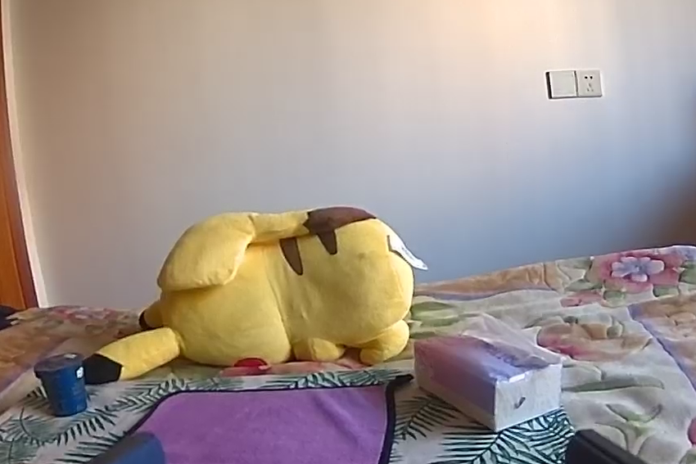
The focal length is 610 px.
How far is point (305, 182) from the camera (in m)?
1.871
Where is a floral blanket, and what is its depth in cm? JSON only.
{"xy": [681, 384], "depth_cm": 64.5}
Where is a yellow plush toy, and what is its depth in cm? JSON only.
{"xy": [322, 284], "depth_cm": 85.9}
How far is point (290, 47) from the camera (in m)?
1.766
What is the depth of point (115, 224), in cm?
197.1
